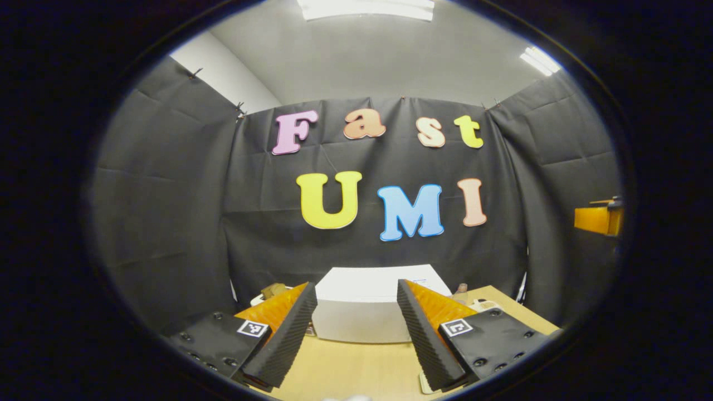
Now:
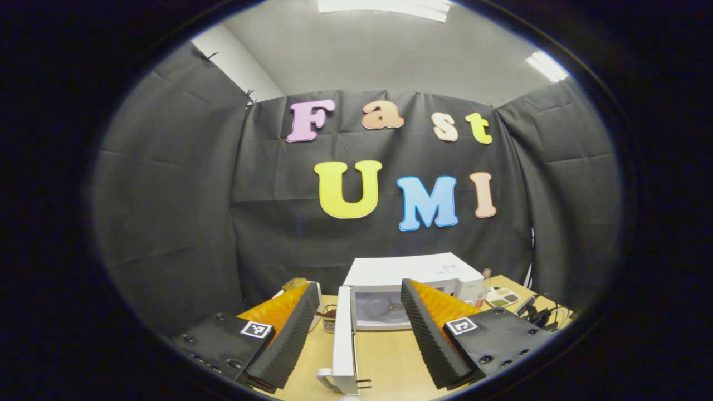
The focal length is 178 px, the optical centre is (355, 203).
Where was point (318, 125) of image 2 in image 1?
[302, 136]
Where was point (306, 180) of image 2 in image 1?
[290, 192]
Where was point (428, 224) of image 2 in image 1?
[410, 234]
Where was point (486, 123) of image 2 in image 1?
[476, 126]
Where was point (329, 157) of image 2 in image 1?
[311, 168]
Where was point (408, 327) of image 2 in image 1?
[380, 337]
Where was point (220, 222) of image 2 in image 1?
[213, 231]
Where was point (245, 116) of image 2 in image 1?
[235, 129]
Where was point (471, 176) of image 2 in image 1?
[459, 183]
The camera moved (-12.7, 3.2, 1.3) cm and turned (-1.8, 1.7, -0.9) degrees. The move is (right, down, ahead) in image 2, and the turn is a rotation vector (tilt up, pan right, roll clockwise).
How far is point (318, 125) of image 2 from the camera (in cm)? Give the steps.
In image 1: (302, 136)
Lens distortion: too large to triangulate
Depth ≈ 96.1 cm
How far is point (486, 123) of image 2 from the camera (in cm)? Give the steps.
In image 1: (476, 126)
Lens distortion: too large to triangulate
Depth ≈ 95.2 cm
